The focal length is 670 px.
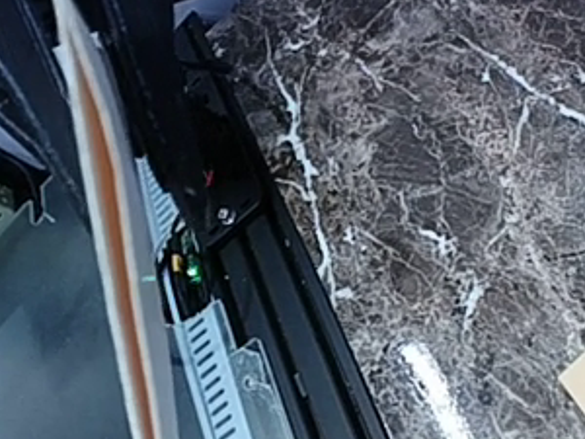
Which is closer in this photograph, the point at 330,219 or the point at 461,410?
the point at 461,410

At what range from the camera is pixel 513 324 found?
355 millimetres

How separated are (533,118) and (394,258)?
0.407 feet

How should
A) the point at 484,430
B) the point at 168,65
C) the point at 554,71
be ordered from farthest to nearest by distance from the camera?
1. the point at 554,71
2. the point at 484,430
3. the point at 168,65

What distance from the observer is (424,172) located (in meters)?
0.437

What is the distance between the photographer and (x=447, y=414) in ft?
1.173

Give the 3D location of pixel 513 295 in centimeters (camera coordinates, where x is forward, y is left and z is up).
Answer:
(36.2, -12.5, -4.3)

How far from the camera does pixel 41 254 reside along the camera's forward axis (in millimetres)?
714

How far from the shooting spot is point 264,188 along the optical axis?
1.730 ft

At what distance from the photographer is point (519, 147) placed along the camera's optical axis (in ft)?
1.298

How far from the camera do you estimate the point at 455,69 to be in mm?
453

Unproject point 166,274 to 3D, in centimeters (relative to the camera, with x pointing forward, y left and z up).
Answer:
(56.0, 10.6, -4.7)

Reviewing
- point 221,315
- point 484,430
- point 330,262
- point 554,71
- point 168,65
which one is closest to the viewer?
point 168,65

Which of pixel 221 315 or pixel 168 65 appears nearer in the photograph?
pixel 168 65

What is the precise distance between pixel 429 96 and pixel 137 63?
37.8 cm

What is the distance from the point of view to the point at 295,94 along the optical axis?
1.807 ft

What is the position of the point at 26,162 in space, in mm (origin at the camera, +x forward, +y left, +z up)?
(770, 324, 69)

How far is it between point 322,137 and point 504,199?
0.167 meters

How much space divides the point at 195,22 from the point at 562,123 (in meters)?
0.448

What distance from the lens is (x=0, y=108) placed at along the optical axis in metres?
0.138

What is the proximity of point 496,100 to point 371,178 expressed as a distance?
102 mm

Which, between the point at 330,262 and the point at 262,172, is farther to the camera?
the point at 262,172

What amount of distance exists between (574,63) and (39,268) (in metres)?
0.573
